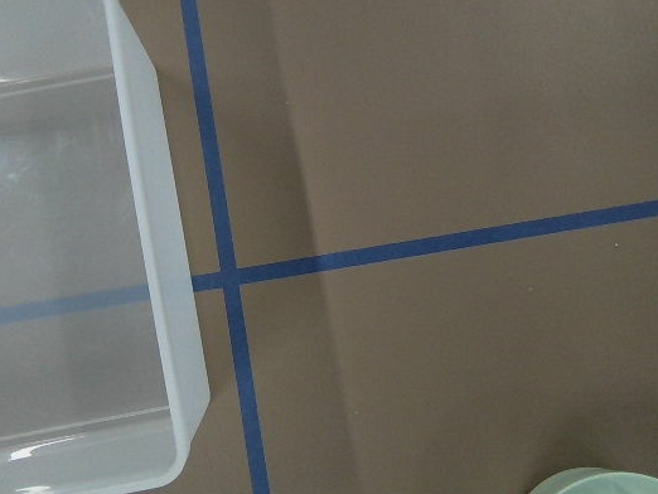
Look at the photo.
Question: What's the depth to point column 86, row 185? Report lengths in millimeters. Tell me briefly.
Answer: Point column 86, row 185 appears at a camera distance of 362 millimetres.

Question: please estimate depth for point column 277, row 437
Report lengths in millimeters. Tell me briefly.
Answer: From the lens, point column 277, row 437 is about 355 millimetres away.

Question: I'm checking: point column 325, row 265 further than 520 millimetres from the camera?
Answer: no

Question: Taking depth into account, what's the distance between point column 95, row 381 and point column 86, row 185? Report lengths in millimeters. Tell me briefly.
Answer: Point column 86, row 185 lies at a distance from point column 95, row 381 of about 119 millimetres.

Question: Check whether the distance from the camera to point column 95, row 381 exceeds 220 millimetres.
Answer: yes

